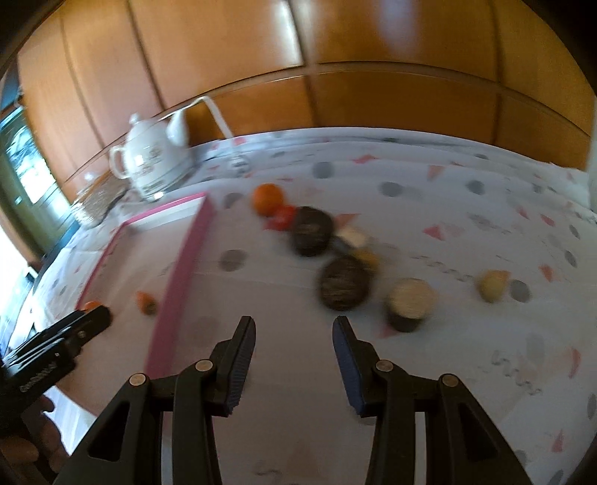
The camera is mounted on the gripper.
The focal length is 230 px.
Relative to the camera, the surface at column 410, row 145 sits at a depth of 0.333 metres.
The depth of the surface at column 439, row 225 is 0.221 metres.
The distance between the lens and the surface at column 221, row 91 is 0.385 metres.
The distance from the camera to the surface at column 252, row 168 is 0.385 metres.
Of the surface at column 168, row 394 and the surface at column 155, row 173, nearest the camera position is the surface at column 168, row 394.
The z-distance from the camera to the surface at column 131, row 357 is 0.174 metres.
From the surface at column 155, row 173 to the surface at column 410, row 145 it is 0.487 metres.
